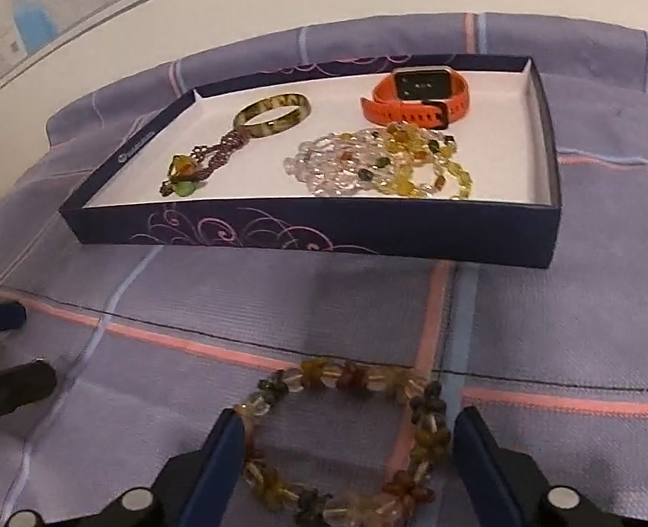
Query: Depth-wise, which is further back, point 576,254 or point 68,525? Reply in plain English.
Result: Point 576,254 is the farther one.
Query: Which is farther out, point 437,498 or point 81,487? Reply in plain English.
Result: That would be point 81,487.
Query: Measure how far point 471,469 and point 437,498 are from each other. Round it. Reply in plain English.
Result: Estimated: 1 inch.
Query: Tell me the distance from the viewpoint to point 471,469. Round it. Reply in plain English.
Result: Roughly 4 inches from the viewpoint.
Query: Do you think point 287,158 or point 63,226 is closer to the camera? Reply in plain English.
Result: That's point 287,158.
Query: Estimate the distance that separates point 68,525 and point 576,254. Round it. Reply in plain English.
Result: My estimate is 8 inches.
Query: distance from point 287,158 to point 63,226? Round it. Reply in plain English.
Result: ~8 inches
